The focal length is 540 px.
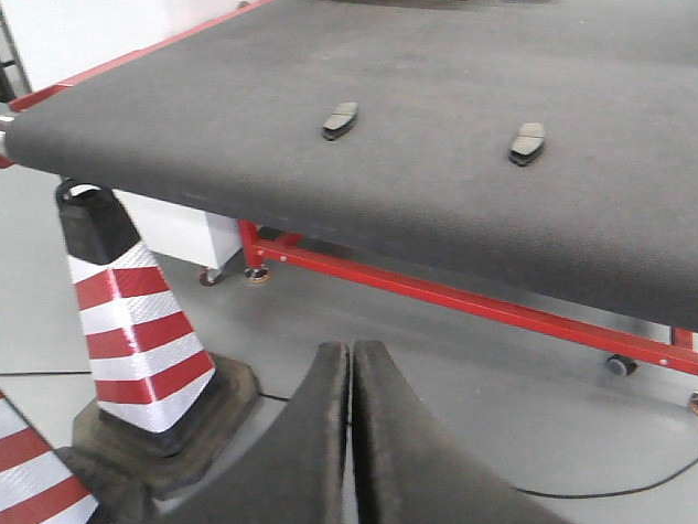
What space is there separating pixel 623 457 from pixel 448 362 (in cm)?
45.6

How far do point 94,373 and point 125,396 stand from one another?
0.272ft

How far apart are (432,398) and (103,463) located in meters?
0.776

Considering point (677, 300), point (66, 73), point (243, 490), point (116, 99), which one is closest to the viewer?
point (243, 490)

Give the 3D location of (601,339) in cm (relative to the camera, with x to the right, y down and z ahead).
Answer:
(62.3, 19.0, 136.1)

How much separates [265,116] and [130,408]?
0.725 m

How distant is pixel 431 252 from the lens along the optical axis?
0.631 meters

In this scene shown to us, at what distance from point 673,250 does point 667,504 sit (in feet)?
2.890

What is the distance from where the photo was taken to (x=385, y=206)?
64.9 centimetres

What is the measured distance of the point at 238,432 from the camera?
1331mm

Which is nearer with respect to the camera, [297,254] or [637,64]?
[637,64]

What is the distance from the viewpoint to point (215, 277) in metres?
1.775

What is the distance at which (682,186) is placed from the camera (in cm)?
63.4

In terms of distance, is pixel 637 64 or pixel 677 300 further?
pixel 637 64

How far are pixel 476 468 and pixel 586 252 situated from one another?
54.9 centimetres

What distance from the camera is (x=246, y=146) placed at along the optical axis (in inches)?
30.34

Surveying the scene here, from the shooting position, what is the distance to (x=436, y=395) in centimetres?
140.8

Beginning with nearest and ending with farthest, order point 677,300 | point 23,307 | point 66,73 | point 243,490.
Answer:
point 243,490 < point 677,300 < point 66,73 < point 23,307

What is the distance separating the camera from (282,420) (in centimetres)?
8.3

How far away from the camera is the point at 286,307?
5.534ft

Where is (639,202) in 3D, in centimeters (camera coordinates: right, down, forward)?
(32.4, -6.7, 61.2)

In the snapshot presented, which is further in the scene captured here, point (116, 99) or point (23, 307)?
point (23, 307)

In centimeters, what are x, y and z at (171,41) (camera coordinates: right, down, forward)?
(-39.2, -48.8, 119.6)
